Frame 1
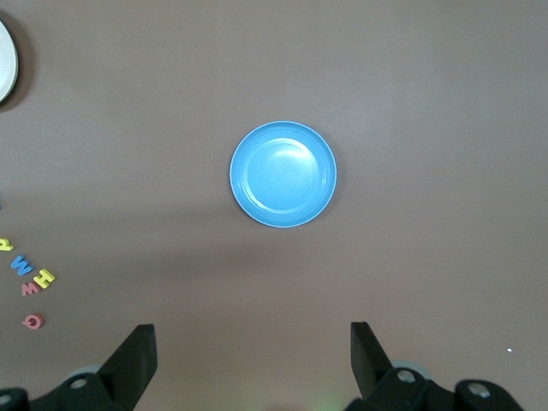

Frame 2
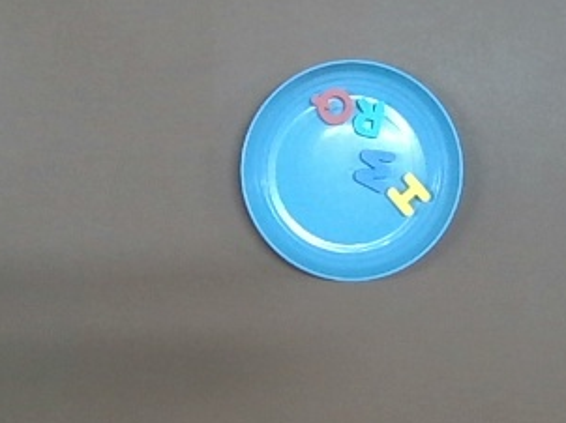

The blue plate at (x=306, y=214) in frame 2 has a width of 20 centimetres.
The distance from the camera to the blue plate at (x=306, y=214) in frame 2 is 66 centimetres.
